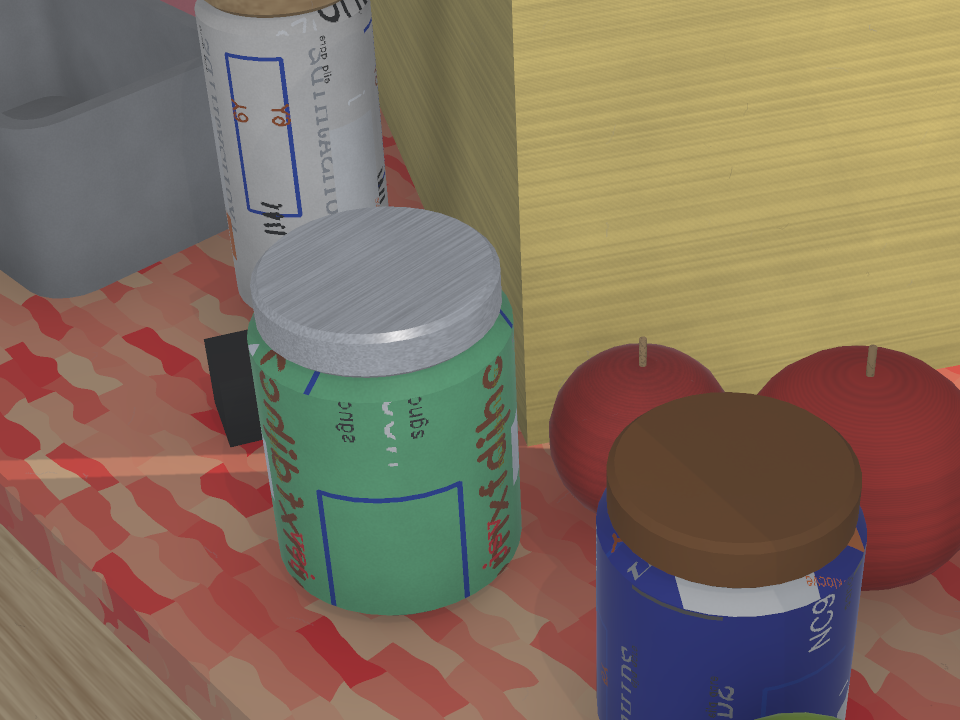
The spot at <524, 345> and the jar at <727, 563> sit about 6.9 in from each other.
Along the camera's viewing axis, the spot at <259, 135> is 23.7 in out.
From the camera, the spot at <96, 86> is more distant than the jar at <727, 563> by 15.6 in.
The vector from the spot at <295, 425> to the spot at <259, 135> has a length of 6.4 in.
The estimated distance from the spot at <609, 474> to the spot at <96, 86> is 18.2 in.
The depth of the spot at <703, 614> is 16.1 in.
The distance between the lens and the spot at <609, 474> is 16.7 in.
